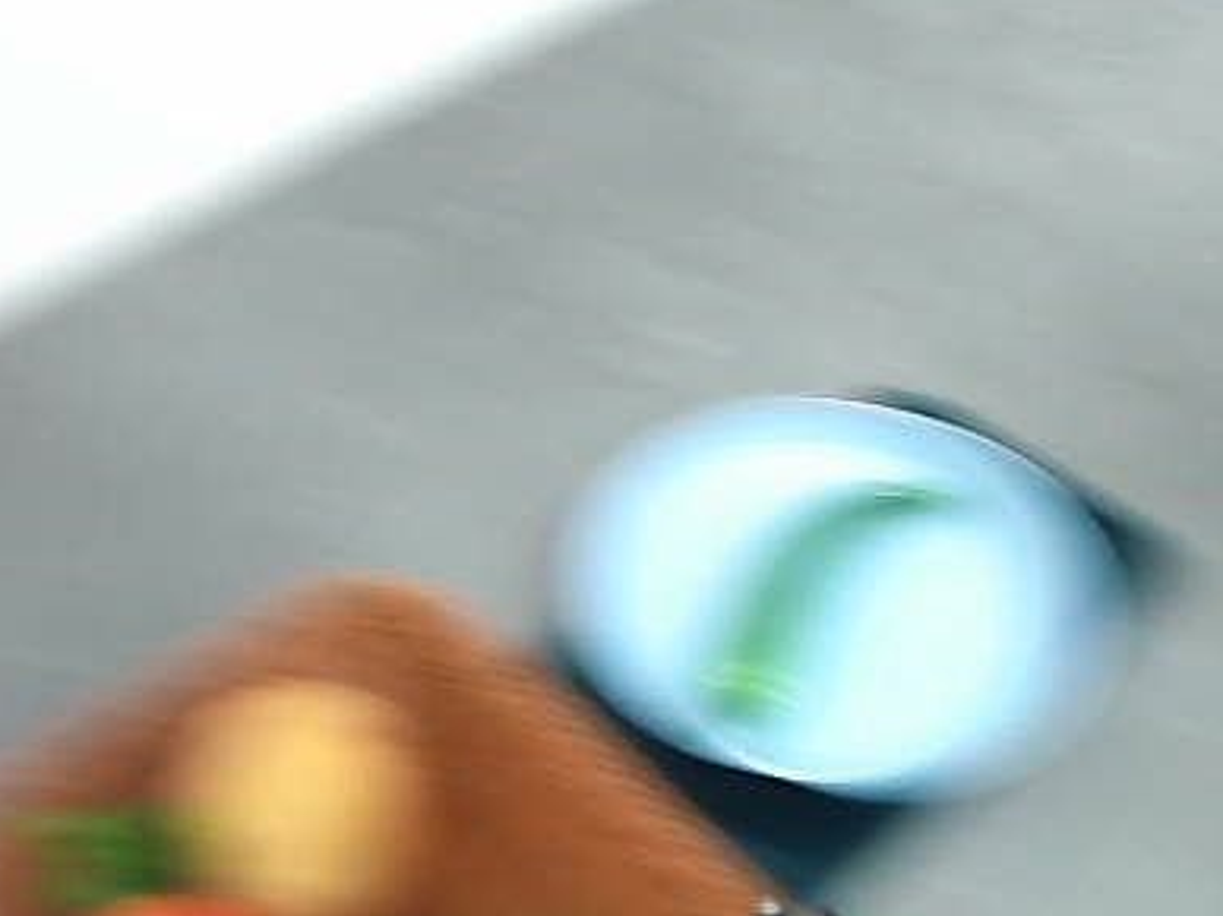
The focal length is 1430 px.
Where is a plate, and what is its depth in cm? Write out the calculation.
Location: (997, 683)
Edges: (569, 523), (1107, 665)
Size in pixels = sqrt((1107 - 569)**2 + (665 - 523)**2) = 556 px
Actual size ~ 24.5 cm
Depth = focal length * actual size / size in pixels = 1430 * 24.5 / 556 = 63.0 cm
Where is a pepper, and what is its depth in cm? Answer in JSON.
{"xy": [772, 595], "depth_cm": 61.1}
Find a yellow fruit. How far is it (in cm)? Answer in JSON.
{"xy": [298, 810], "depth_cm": 47.3}
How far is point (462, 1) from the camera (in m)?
0.856
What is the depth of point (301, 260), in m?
0.754
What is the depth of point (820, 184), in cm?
79.1
